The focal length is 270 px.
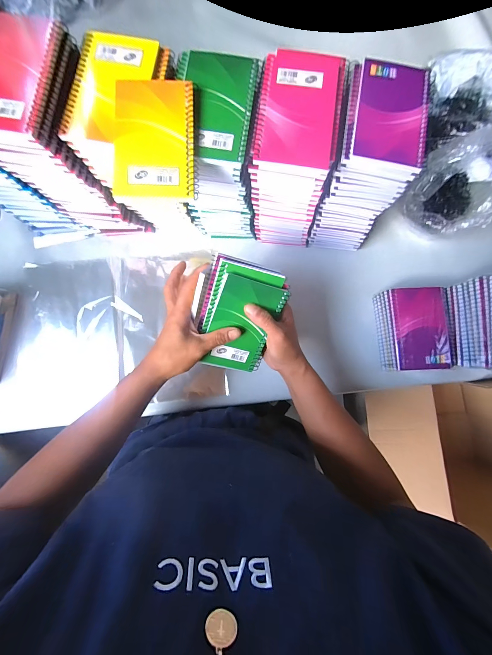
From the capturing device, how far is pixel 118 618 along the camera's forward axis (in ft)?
0.484

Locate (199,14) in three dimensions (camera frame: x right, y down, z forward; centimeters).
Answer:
(-9.7, -65.1, 56.6)

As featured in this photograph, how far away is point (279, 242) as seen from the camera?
48.9 centimetres

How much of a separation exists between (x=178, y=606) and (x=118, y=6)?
3.039ft

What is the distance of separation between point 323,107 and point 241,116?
0.089m

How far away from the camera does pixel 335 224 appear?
1.438 feet

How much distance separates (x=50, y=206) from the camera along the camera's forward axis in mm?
412

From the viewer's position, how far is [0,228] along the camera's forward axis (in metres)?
0.484

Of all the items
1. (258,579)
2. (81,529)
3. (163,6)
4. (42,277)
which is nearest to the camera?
(258,579)

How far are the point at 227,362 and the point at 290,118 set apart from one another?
29.7 centimetres

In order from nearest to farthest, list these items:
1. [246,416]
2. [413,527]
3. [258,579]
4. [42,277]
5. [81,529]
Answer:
[258,579] → [81,529] → [413,527] → [246,416] → [42,277]

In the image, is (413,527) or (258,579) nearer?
(258,579)

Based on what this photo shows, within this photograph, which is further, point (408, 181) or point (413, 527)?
point (408, 181)

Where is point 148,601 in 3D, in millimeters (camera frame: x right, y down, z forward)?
(-56, 157, 156)

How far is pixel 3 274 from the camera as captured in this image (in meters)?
0.481

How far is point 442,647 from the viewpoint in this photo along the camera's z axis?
0.147 metres

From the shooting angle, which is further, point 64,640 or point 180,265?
point 180,265

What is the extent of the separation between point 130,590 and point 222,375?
31.5cm

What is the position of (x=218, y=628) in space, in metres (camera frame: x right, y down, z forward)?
(-0.015, 0.166, 0.150)

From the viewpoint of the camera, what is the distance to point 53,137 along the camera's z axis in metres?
0.287

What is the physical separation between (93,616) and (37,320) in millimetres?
454

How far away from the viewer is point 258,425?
1.331 ft

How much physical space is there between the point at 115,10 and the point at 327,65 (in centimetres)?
55.4
